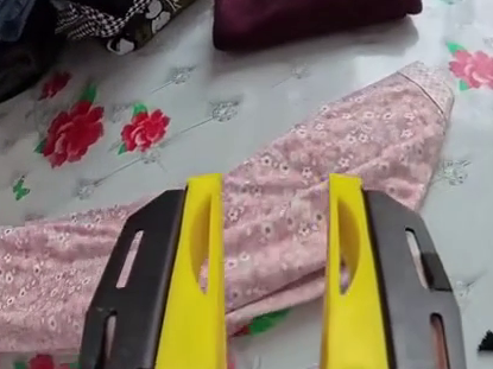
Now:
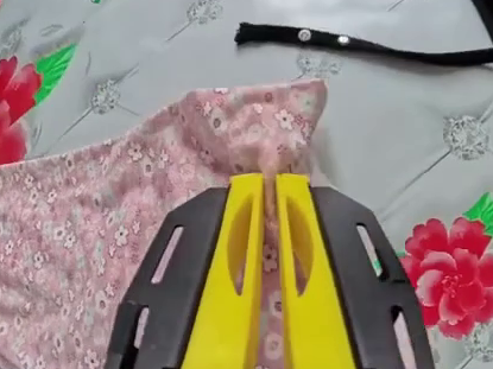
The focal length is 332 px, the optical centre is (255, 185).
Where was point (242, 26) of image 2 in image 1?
[487, 335]
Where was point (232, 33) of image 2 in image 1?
[475, 335]
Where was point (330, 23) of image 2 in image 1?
out of view
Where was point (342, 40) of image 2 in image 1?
out of view
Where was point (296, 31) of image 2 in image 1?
out of view
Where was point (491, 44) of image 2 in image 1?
out of view
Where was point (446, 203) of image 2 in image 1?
out of view
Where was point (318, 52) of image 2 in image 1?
out of view
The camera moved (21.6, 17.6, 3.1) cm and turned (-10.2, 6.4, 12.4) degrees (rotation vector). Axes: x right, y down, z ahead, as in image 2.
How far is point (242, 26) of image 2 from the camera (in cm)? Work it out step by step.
Match in image 1: (487, 335)
Lens distortion: too large to triangulate
Depth by eye ≈ 25.5 cm
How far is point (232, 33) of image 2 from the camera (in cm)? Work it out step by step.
Match in image 1: (475, 335)
Lens distortion: too large to triangulate
Depth by eye ≈ 26.3 cm
